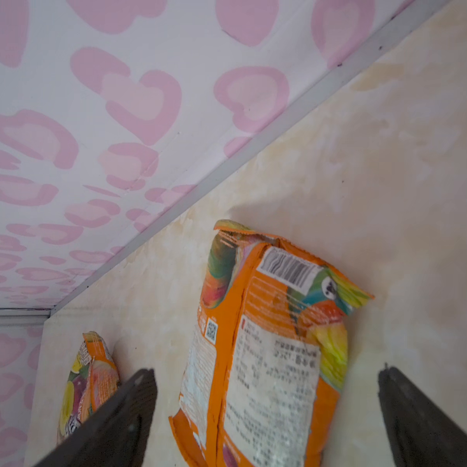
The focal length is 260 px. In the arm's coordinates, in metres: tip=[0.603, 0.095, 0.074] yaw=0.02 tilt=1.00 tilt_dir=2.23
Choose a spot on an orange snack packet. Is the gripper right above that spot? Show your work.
Orange snack packet: at (265, 370)
Where the gripper would land: (313, 371)
Gap right in the picture ~ -0.021 m
Gap up in the picture ~ -0.002 m
Picture right, in the arm's axes = (cos(yaw), sin(yaw)) = (cos(0.02), sin(0.02)) = (1.000, 0.020)
Picture up, in the arm's axes = (-sin(yaw), cos(yaw)) = (-0.020, 1.000)
Move = gap right * picture right + gap up * picture up = -0.021 * (1.000, 0.020) + (-0.002) * (-0.020, 1.000) = (-0.021, -0.002) m
New position = tip + move = (0.603, 0.095) + (-0.021, -0.002) = (0.582, 0.093) m
Length of the move = sqrt((-0.021)**2 + (-0.002)**2) = 0.021 m
Lined up (within 0.02 m)? 0.021 >= 0.02, so no
